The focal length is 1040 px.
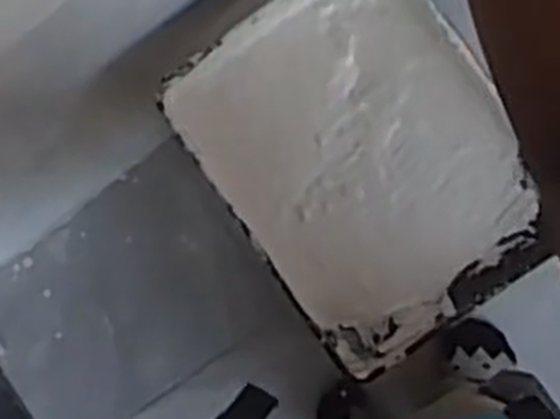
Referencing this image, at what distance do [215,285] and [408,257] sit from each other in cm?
52.2

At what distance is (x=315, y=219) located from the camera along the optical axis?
3.353 ft

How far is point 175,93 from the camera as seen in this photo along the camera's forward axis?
100.0 centimetres

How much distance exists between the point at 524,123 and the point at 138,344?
1152mm

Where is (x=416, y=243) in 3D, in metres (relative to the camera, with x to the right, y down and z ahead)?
(0.131, 0.032, 1.011)

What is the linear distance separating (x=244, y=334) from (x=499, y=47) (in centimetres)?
112.0

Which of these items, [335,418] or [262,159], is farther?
[335,418]

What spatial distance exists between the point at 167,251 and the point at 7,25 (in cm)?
72.6

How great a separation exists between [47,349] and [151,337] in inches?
6.06

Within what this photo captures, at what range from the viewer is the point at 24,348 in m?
1.504

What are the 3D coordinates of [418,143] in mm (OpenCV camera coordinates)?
(135, -64, 1014)

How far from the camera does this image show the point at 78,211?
1482 mm

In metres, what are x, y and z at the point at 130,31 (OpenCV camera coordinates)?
(-0.138, -0.165, 0.953)

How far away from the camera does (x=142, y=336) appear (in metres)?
1.497

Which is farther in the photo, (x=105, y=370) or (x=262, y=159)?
(x=105, y=370)

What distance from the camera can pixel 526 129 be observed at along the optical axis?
0.409 m

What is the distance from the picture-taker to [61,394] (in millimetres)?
1504

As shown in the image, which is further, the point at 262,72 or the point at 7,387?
the point at 7,387

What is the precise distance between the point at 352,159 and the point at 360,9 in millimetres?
150

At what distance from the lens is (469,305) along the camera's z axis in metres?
0.997

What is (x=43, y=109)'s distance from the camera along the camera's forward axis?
993 mm
